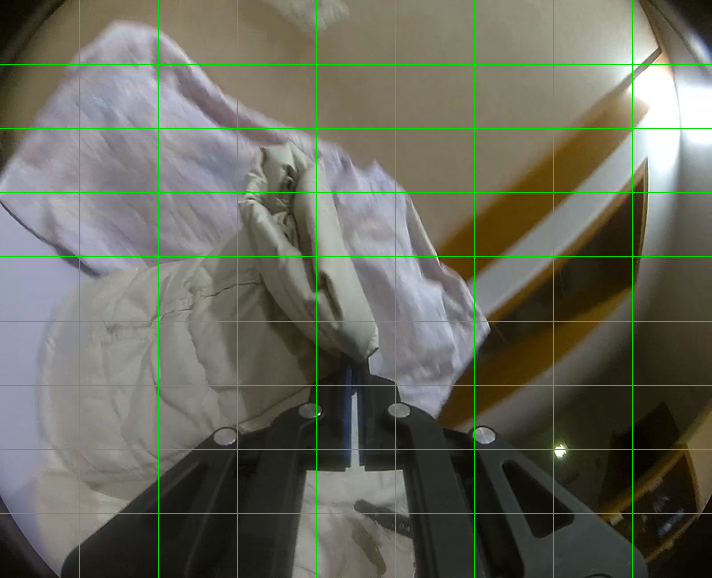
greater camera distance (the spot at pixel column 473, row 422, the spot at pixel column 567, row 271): The spot at pixel column 473, row 422
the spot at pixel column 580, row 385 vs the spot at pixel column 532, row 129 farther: The spot at pixel column 580, row 385
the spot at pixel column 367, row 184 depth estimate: 18.2in
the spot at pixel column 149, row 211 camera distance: 10.4in
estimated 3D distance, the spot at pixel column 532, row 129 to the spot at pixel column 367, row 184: 17.0in
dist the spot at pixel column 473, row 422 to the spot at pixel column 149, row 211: 76.5in
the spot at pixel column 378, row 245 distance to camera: 18.9in
